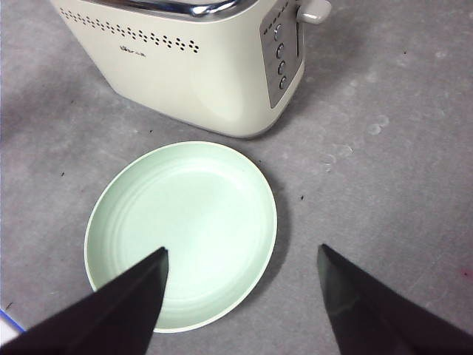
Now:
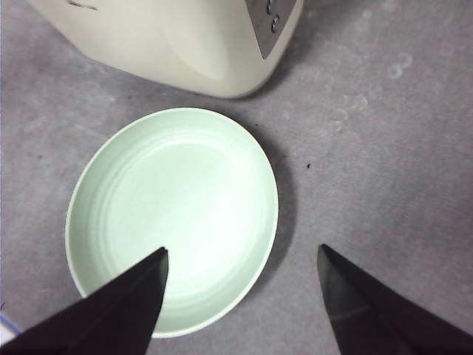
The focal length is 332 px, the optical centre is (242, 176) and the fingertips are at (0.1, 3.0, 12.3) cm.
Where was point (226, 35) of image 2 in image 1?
[246, 85]
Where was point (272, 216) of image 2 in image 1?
[270, 234]
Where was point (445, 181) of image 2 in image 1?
[413, 217]
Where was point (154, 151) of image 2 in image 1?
[170, 175]
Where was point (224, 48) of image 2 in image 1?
[242, 95]
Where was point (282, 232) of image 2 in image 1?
[277, 251]
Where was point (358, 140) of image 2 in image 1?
[344, 179]
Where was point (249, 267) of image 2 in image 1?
[248, 277]
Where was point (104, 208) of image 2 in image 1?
[120, 221]
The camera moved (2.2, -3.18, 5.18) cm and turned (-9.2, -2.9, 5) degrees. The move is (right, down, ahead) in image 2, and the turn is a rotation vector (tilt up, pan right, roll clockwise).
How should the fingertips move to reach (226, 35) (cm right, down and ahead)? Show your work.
Match in image 1: (246, 85)
Lens distortion: small
With the camera's turn undone = (246, 85) rotated by (9.2, 2.9, -5) degrees = (253, 24)
Shift in x = 253 - 226 = 27 px
Pixels from centre = 253 - 242 = 11 px
Depth = (focal length × move right - pixels from centre × move ahead) / shift = (332 × 2.2 - 11 × 5.18) / 27 = (730.4 - 56.98) / 27 = 673.42 / 27 = 24.9 cm
Right of the camera = (x - centre x) × depth / focal length = (226 - 242) × 24.9 / 332 = -1.2 cm
Down from the camera = (y - centre y) × depth / focal length = (35 - 176) × 24.9 / 332 = -10.6 cm
From the fingertips = (right, down, depth) - fingertips = (-1.2, -10.6, 24.9) - (0.1, 3.0, 12.3) = (-1.3, -13.6, 12.6) cm
If I closed now, would that point be between the fingertips? no
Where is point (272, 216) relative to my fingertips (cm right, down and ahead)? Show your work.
Match in image 1: (270, 234)
Lens distortion: small
With the camera's turn undone = (270, 234) rotated by (9.2, 2.9, -5) degrees = (289, 177)
Shift in y = 177 - 216 = -39 px
Pixels from centre = 177 - 176 = 1 px
Depth = (focal length × move down - pixels from centre × move ahead) / shift = (332 × (-3.18) - 1 × 5.18) / (-39) = (-1055.76 - 5.18) / (-39) = -1060.94 / (-39) = 27.2 cm
Right of the camera = (x - centre x) × depth / focal length = (272 - 242) × 27.2 / 332 = 2.5 cm
Down from the camera = (y - centre y) × depth / focal length = (216 - 176) × 27.2 / 332 = 3.3 cm
From the fingertips = (right, down, depth) - fingertips = (2.5, 3.3, 27.2) - (0.1, 3.0, 12.3) = (2.4, 0.3, 14.9) cm
If I closed now, would that point be between the fingertips? no
